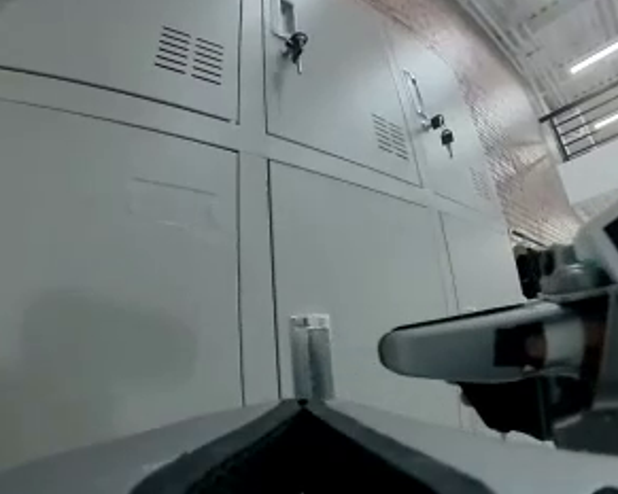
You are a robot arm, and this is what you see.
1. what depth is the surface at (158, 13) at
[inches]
10.4in
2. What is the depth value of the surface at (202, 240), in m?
0.232m
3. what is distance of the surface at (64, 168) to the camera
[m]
0.184m
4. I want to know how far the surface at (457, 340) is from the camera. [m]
0.147m
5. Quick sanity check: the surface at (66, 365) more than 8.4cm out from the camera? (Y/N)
Y
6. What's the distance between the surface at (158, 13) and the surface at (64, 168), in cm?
20.1cm
